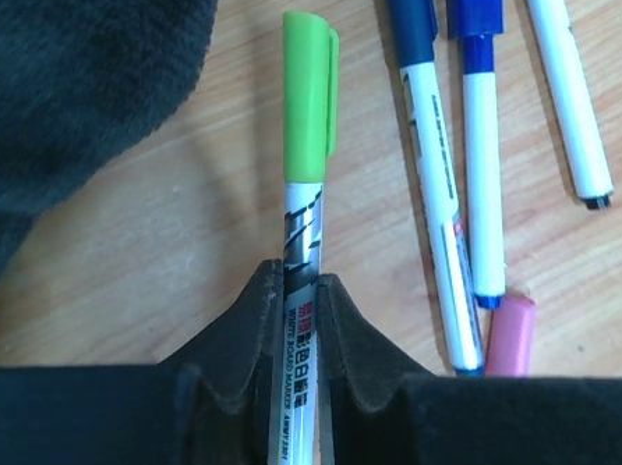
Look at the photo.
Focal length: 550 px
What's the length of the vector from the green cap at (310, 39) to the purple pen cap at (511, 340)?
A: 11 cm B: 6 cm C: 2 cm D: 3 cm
A
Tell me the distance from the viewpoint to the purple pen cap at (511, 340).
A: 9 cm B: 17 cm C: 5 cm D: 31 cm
B
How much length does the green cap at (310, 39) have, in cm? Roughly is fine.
4 cm
